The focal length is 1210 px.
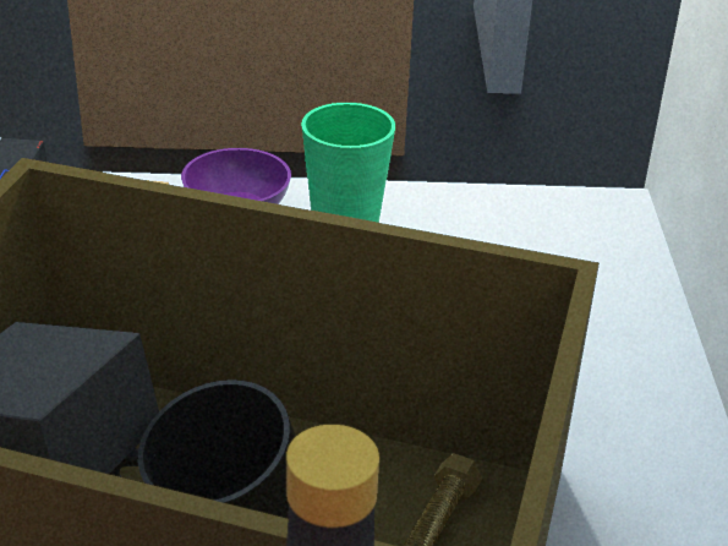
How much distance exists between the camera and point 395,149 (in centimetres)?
285.2

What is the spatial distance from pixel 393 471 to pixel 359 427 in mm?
44

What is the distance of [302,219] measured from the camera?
74.7cm

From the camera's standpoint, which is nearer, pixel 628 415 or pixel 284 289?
pixel 284 289

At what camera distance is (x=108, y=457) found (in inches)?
25.73

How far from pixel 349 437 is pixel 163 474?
310 millimetres

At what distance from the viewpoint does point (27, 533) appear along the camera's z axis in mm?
588

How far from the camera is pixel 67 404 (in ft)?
2.033

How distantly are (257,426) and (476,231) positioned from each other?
40.1cm

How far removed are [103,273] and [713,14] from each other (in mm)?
498

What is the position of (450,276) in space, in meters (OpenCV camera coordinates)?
(0.053, 0.002, 0.740)

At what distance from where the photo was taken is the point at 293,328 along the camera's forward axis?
799mm

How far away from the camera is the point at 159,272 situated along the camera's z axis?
80.4 centimetres

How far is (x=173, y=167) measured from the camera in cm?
279.0

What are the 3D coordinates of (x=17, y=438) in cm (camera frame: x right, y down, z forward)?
(-17.7, 8.5, 61.3)
